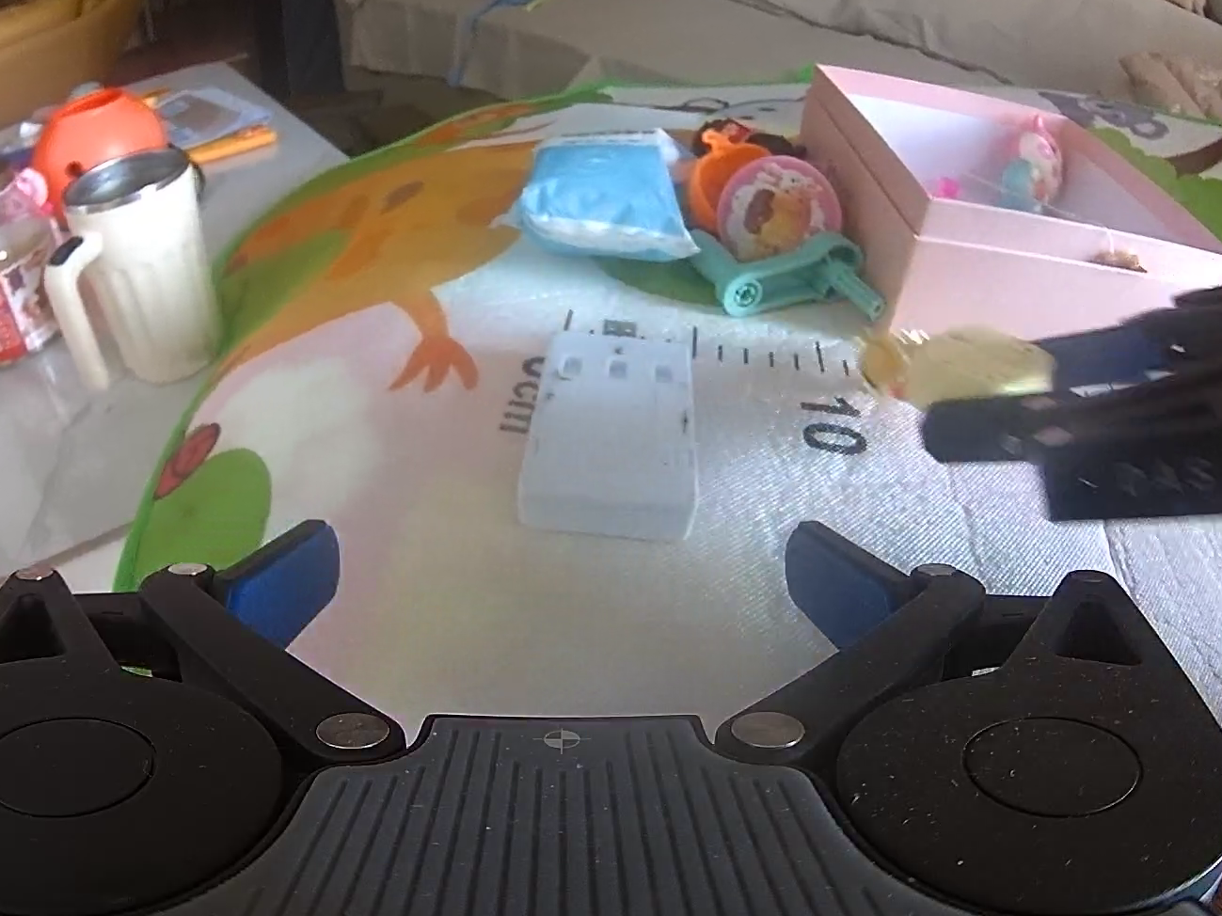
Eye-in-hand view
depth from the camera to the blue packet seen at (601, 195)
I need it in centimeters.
Approximately 28.2 cm
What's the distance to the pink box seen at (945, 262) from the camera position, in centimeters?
Approximately 24.0 cm
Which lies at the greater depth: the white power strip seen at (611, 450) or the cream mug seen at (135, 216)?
The cream mug
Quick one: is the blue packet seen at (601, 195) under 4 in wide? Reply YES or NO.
YES
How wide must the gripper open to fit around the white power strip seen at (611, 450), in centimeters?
Approximately 5.3 cm
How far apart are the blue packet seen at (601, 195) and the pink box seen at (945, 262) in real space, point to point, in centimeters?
Approximately 14.0 cm
